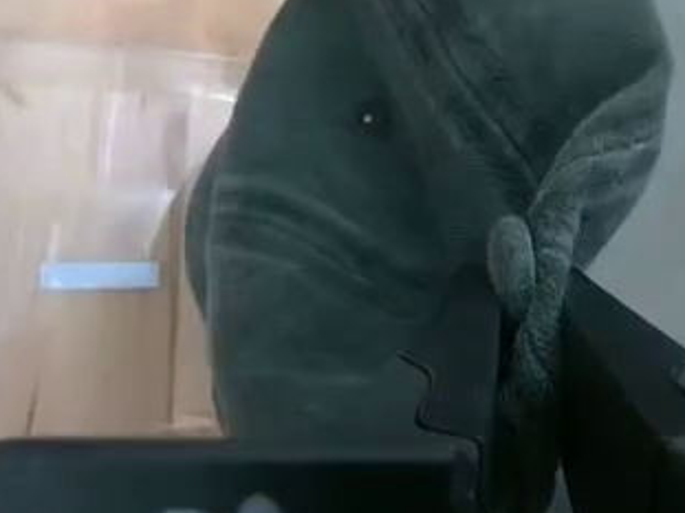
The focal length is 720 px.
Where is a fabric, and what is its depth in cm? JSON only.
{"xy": [441, 139], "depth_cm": 11.2}
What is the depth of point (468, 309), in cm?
8.7
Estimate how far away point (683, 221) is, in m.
1.483
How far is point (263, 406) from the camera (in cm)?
11.5
